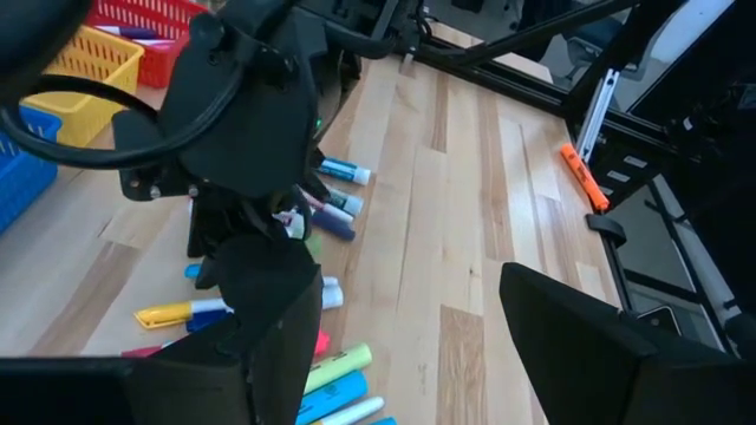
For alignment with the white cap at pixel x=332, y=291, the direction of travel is left.
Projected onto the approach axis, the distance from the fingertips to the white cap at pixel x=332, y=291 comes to 189 millimetres.
